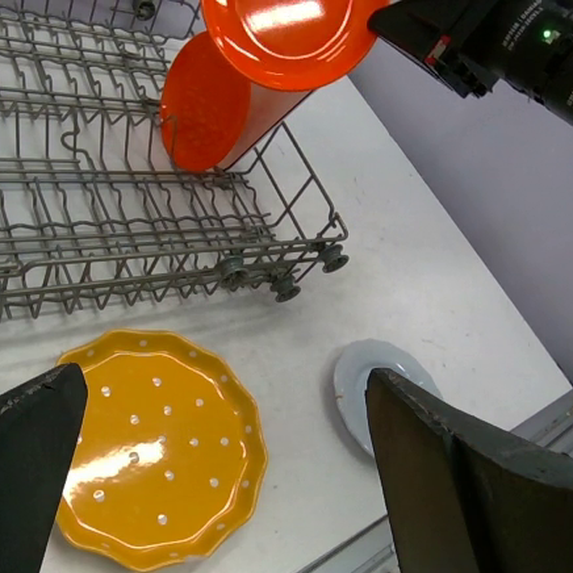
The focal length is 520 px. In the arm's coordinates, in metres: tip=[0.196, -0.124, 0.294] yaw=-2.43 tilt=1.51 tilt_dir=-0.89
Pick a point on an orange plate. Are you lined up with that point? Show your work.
Orange plate: pixel (167, 467)
Where the gripper would land, going straight down: (55, 555)
Error right in the image ≈ 0.071 m
Error up in the image ≈ 0.072 m
Image right, in the arm's axes = (cos(yaw), sin(yaw)) = (cos(-2.43), sin(-2.43)) = (-0.757, -0.653)
Image up, in the arm's axes = (-sin(yaw), cos(yaw)) = (0.653, -0.757)
Move = error right × image right + error up × image up = 0.071 × (-0.757, -0.653) + 0.072 × (0.653, -0.757) = (-0.007, -0.101) m
Goal = tip + move = (0.196, -0.124) + (-0.007, -0.101) = (0.189, -0.225) m
Distance to move = √((-0.007)² + (-0.101)²) = 0.101 m
Lined up (within 0.02 m)? 0.101 ≥ 0.02, so no
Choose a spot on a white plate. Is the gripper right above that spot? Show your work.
White plate: pixel (363, 355)
Where the gripper would land, going straight down: (55, 555)
Error right in the image ≈ 0.278 m
Error up in the image ≈ 0.225 m
Image right, in the arm's axes = (cos(yaw), sin(yaw)) = (cos(-2.43), sin(-2.43)) = (-0.757, -0.653)
Image up, in the arm's axes = (-sin(yaw), cos(yaw)) = (0.653, -0.757)
Move = error right × image right + error up × image up = 0.278 × (-0.757, -0.653) + 0.225 × (0.653, -0.757) = (-0.064, -0.352) m
Goal = tip + move = (0.196, -0.124) + (-0.064, -0.352) = (0.132, -0.476) m
Distance to move = √((-0.064)² + (-0.352)²) = 0.358 m
Lined up (within 0.02 m)? 0.358 ≥ 0.02, so no
